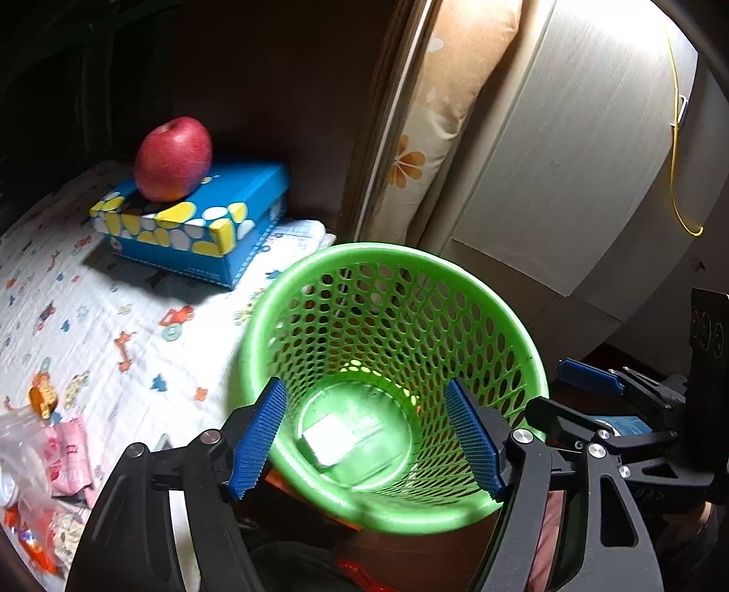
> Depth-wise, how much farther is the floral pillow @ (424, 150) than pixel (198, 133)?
~33.1 cm
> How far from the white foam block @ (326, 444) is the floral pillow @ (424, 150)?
~59.0 cm
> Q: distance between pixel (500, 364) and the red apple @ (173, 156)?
~39.8 cm
